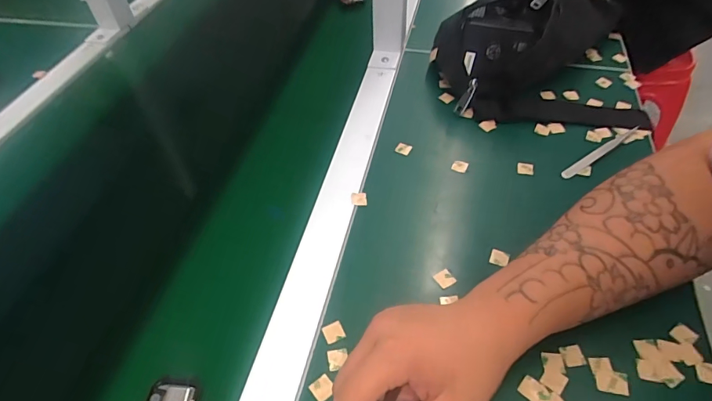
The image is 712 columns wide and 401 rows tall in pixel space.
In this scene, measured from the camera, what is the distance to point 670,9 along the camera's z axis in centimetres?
90.5

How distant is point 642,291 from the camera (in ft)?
1.08

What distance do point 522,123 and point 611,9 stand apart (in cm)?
23.9

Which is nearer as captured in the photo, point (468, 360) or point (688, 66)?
point (468, 360)

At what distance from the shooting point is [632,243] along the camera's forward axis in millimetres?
324

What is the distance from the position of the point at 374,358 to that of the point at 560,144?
0.35m

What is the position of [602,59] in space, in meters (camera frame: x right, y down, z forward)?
(0.339, -0.193, 0.601)

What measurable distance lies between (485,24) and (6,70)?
2.269 ft

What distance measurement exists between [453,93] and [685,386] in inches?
14.72

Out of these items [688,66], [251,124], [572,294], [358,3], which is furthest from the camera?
[688,66]

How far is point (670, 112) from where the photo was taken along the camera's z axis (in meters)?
1.21

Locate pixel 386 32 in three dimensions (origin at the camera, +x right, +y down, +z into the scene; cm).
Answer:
(5.0, -27.2, 71.0)

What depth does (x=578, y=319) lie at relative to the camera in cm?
31.8

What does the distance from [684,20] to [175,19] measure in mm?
1056

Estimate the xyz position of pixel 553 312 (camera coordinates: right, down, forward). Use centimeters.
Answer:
(13.7, 7.8, 30.4)

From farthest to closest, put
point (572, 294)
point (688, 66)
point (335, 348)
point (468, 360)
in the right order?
point (688, 66) → point (335, 348) → point (572, 294) → point (468, 360)

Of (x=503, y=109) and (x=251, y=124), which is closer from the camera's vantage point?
(x=503, y=109)

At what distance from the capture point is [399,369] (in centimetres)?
26.4

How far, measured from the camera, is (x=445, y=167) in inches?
18.77

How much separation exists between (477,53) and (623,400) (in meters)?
0.38

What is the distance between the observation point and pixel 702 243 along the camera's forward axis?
0.33m

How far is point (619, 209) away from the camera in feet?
1.12

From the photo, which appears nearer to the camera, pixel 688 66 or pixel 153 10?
pixel 153 10
